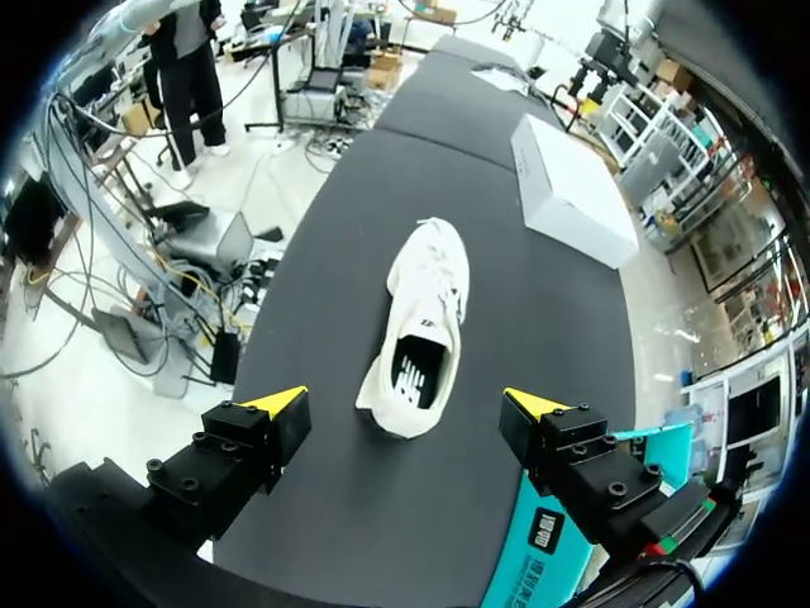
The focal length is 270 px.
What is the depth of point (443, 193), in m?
0.481
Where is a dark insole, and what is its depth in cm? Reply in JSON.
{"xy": [418, 357], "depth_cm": 30.6}
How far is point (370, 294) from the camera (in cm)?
36.6
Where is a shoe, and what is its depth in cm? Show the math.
Position in the image: (406, 389)
Endpoints: (388, 320), (459, 338)
Size in pixels = sqrt((459 - 388)^2 + (338 - 320)^2) = 73 px
Real size ≈ 7.4 cm
Depth = focal length * real size / size in pixels = 270 * 7.4 / 73 = 27.4 cm
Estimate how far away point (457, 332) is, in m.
0.268
